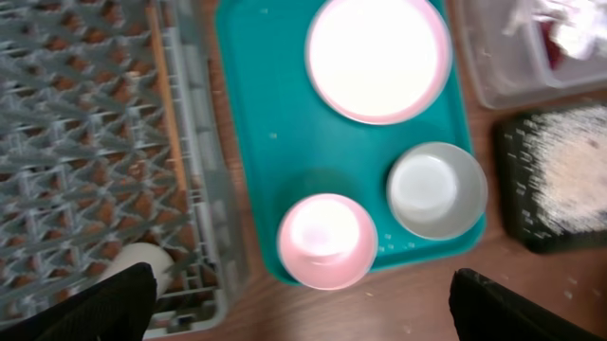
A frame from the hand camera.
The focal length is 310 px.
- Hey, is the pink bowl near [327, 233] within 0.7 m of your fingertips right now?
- yes
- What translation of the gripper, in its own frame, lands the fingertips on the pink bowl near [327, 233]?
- 0.030 m right, then 0.176 m down, then 0.252 m forward
